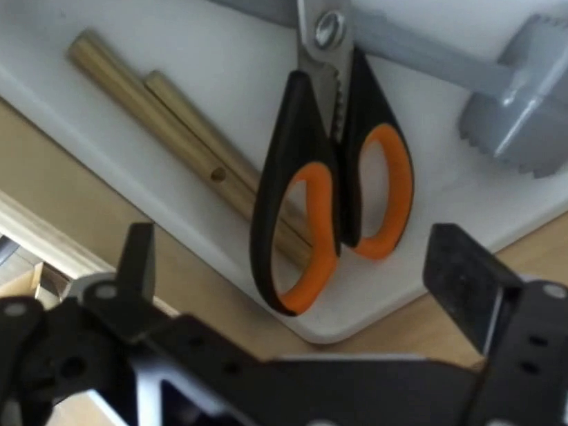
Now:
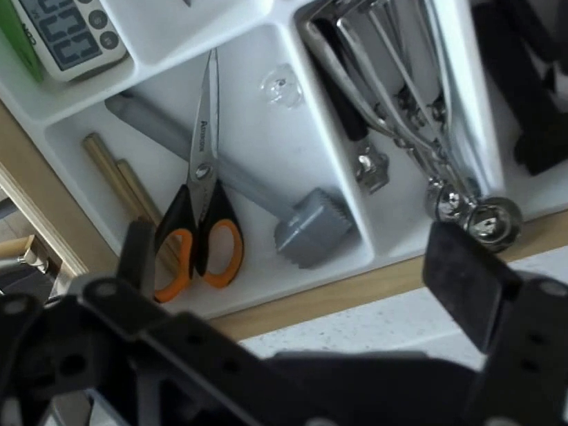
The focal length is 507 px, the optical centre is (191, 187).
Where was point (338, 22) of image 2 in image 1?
out of view
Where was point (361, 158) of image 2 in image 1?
out of view
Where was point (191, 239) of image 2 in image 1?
[330, 181]
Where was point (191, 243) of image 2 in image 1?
[330, 188]
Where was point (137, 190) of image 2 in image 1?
[196, 123]
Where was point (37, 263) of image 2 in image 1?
hidden
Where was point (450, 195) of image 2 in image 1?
out of view
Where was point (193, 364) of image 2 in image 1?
on the gripper
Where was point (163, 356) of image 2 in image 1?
on the gripper
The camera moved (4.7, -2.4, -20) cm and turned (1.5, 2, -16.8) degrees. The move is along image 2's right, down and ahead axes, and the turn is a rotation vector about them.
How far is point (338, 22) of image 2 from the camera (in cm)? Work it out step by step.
In image 1: out of view, so can't triangulate
Depth by eye ≈ 31.7 cm
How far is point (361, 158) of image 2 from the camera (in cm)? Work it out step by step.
In image 1: out of view, so can't triangulate
Depth by eye ≈ 38.6 cm
